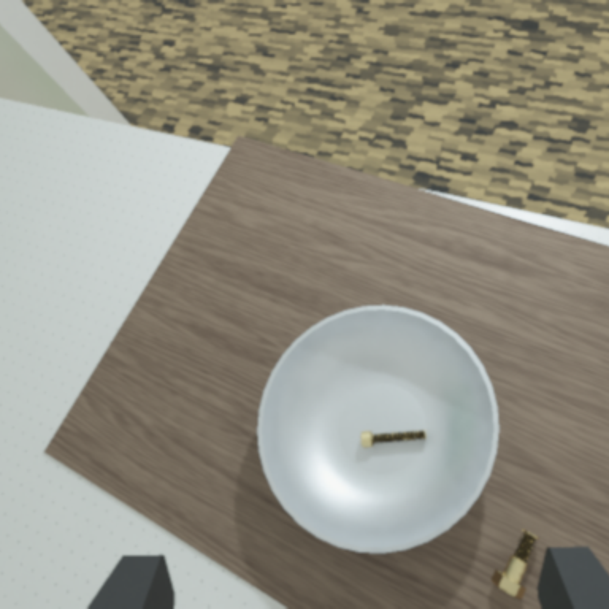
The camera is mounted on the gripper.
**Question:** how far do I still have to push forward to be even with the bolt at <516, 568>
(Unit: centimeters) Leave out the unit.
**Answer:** 16.3

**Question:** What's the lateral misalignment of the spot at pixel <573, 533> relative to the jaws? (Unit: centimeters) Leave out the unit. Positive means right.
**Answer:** 15.0

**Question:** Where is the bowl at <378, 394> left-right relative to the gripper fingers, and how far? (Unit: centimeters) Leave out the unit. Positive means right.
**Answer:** 2.3

